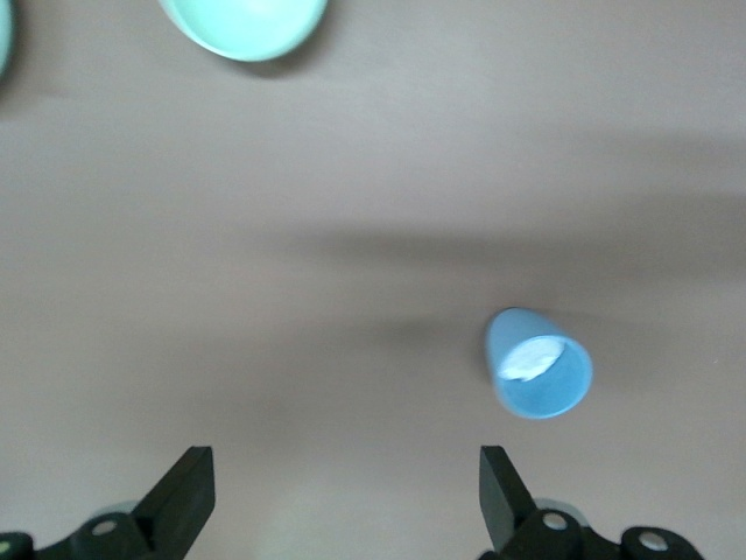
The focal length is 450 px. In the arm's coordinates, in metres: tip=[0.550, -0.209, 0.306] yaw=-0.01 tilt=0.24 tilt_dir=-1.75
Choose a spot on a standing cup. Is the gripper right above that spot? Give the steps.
Standing cup: pixel (539, 363)
Going straight down, the gripper lands at: (377, 250)
Error right in the picture ≈ 0.154 m
Error up in the picture ≈ -0.098 m
Picture right, in the arm's axes = (cos(yaw), sin(yaw)) = (cos(-0.01), sin(-0.01)) = (1.000, -0.010)
Picture up, in the arm's axes = (-sin(yaw), cos(yaw)) = (0.010, 1.000)
Move = error right × picture right + error up × picture up = 0.154 × (1.000, -0.010) + (-0.098) × (0.010, 1.000) = (0.153, -0.100) m
New position = tip + move = (0.550, -0.209) + (0.153, -0.100) = (0.703, -0.309) m
Length of the move = √(0.153² + (-0.100)²) = 0.183 m
Lined up (within 0.02 m)? 0.183 ≥ 0.02, so no
